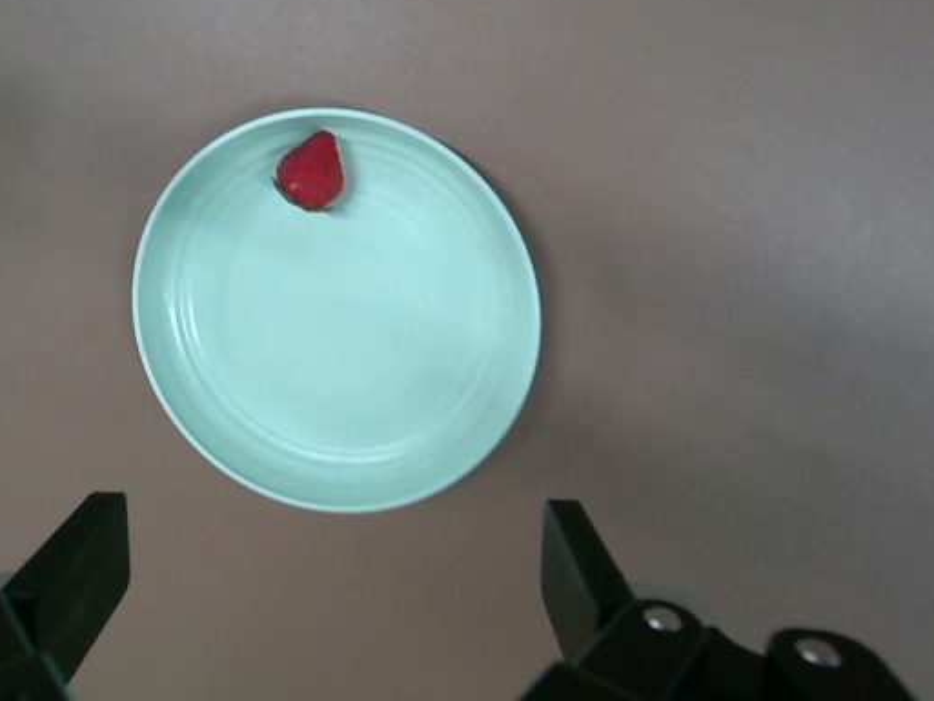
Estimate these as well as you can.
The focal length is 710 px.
distance gripper fingertips→the round pale mint-green glossy plate @ (341, 354)? I estimate 0.199m.
